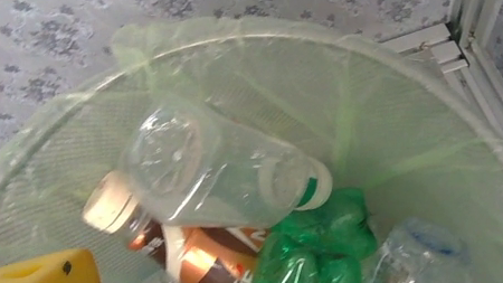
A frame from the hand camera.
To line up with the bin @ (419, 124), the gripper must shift right.
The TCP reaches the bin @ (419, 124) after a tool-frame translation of 5.5 cm to the right, 3.1 cm down and 12.3 cm forward.
